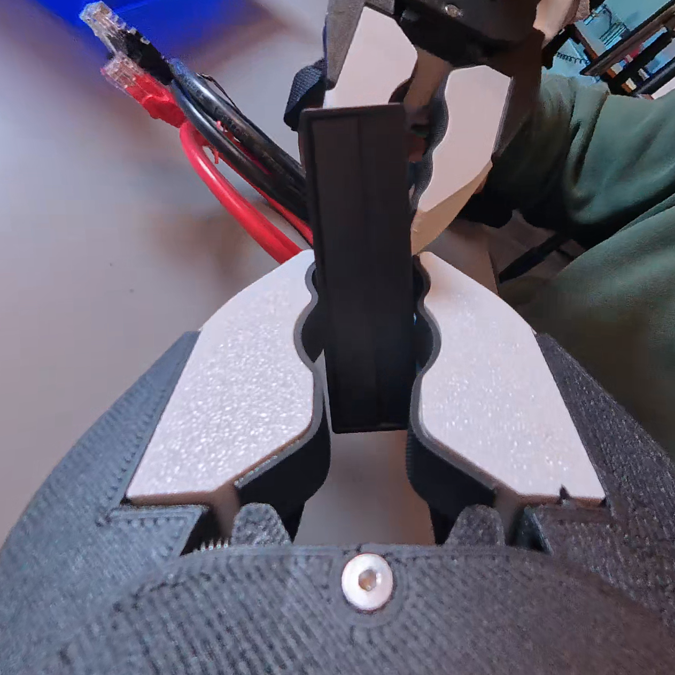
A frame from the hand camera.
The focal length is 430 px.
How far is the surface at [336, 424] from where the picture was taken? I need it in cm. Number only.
12
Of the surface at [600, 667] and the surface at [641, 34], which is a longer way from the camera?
surface at [641, 34]
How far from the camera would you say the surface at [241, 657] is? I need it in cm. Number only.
5
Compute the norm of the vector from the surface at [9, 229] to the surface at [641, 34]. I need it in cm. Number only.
102
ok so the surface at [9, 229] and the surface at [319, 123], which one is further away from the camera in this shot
surface at [9, 229]
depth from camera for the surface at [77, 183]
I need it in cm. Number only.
20
